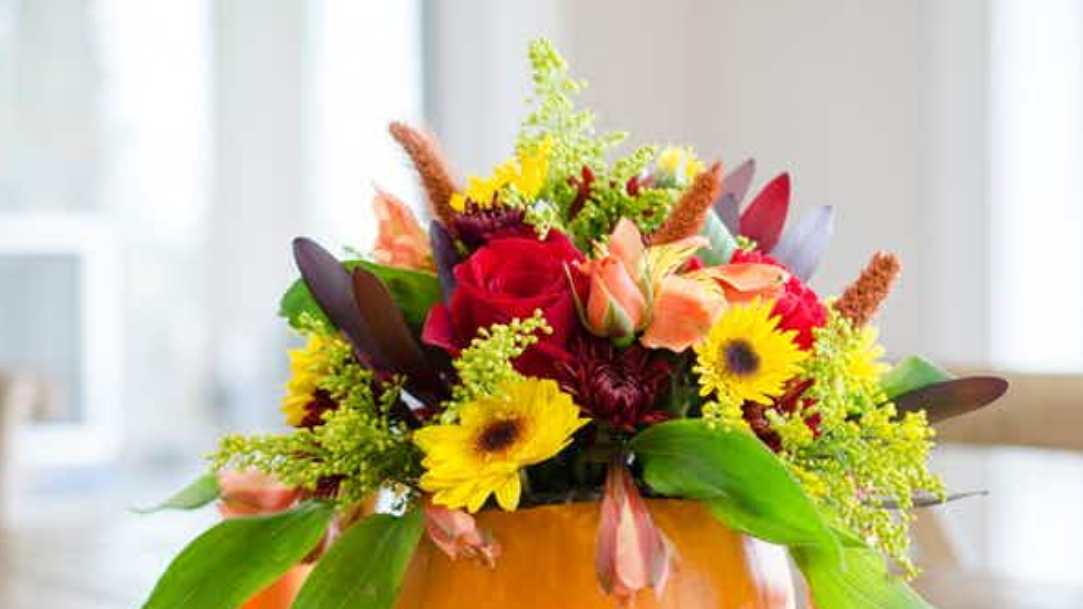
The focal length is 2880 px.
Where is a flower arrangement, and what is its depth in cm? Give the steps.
Position in the image: (573, 393)
Endpoints: (169, 503), (992, 378)
Size in the image = sqrt((992 - 169)**2 + (503 - 378)**2) = 832 px
Actual size ~ 30.5 cm
Depth = focal length * actual size / size in the image = 2880 * 30.5 / 832 = 105.6 cm
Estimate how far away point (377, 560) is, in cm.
106.9
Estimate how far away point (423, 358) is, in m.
1.059
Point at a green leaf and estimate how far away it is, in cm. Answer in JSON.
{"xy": [228, 571], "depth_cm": 109.2}
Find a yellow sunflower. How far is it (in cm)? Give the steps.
Position in the image: (496, 442)
Endpoints: (424, 488), (571, 397)
Size in the image = sqrt((571 - 424)**2 + (488 - 397)**2) = 173 px
Actual size ~ 6.1 cm
Depth = focal length * actual size / size in the image = 2880 * 6.1 / 173 = 101.5 cm
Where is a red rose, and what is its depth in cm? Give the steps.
Position in the image: (513, 296)
Endpoints: (424, 327), (577, 274)
Size in the image = sqrt((577 - 424)**2 + (327 - 274)**2) = 162 px
Actual size ~ 5.8 cm
Depth = focal length * actual size / size in the image = 2880 * 5.8 / 162 = 103.1 cm
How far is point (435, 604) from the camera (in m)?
1.071
